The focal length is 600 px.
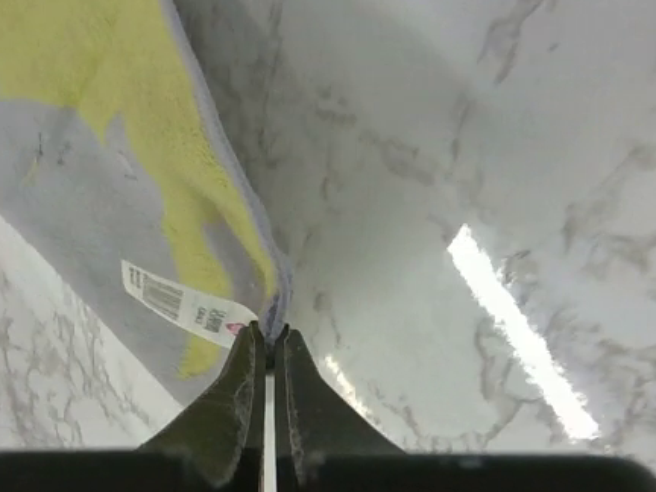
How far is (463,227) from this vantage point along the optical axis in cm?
21.0

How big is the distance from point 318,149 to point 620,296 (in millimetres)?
115

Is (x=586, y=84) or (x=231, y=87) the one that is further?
(x=231, y=87)

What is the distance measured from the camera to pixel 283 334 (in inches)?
5.44

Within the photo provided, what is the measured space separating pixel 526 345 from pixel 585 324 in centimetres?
2.1

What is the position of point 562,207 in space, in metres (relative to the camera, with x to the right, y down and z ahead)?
(0.074, -0.012, 0.194)

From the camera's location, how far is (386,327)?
0.235 m

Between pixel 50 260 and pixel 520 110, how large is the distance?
251 mm

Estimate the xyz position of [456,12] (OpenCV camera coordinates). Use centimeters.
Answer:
(4.0, -7.4, 19.4)

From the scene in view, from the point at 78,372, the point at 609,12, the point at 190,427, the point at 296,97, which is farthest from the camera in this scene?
the point at 78,372

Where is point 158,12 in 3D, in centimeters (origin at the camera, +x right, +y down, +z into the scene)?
(-6.5, -9.0, 22.6)

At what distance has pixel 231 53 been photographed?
23.5cm

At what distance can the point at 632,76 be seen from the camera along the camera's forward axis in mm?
176

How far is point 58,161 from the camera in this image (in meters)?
0.287

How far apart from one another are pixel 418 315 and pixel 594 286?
0.061 metres

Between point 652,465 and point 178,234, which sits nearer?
point 652,465

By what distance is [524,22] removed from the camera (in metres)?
0.185

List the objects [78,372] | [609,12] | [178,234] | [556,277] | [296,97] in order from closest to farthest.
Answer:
[609,12]
[556,277]
[296,97]
[178,234]
[78,372]

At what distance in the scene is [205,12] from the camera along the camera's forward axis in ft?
0.773

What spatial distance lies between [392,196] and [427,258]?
0.026m

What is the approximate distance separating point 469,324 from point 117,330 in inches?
7.36

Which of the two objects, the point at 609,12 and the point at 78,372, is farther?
the point at 78,372

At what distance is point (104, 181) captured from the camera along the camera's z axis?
274 mm
